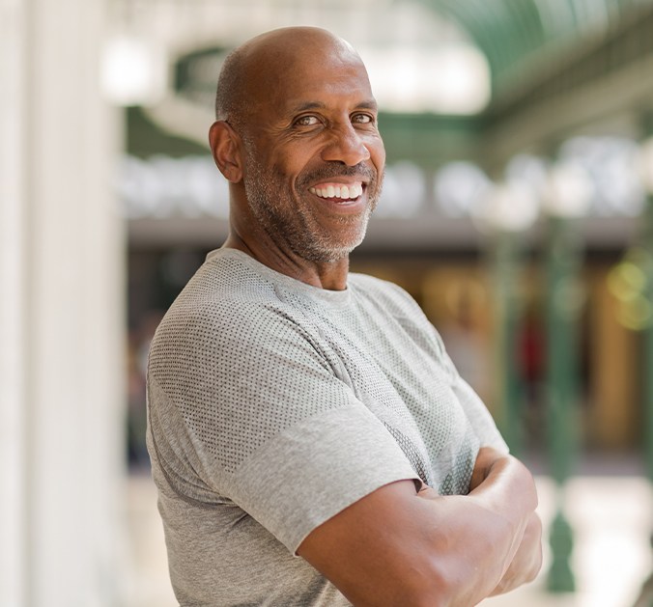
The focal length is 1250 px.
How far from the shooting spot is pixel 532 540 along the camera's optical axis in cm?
189

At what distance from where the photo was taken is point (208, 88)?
10.5 m

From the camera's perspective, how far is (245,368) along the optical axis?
157cm

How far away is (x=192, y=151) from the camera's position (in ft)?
43.1

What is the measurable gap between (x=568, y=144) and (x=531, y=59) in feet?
2.91

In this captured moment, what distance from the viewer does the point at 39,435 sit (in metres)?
4.82

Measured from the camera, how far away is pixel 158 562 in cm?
1100

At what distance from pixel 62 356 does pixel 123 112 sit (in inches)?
314

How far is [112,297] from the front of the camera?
393 inches

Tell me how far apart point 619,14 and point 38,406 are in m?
5.42

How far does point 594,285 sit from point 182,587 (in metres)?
20.4

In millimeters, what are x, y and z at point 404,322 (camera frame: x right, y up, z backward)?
(122, -30, -1965)

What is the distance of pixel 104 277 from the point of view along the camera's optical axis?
859 cm

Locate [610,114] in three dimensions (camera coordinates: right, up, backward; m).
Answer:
(2.09, 1.40, -9.23)

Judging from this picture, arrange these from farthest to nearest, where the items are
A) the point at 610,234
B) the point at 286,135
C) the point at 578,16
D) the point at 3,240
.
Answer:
1. the point at 610,234
2. the point at 578,16
3. the point at 3,240
4. the point at 286,135

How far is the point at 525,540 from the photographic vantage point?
1882mm

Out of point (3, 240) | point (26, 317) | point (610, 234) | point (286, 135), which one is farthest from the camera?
point (610, 234)

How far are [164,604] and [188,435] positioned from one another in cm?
814

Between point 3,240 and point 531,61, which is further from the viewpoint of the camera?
point 531,61

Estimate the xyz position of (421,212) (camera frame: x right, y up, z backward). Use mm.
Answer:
(1511, 1442, -19828)

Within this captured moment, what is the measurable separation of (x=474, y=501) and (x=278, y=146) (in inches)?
21.4

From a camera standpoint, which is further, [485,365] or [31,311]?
[485,365]
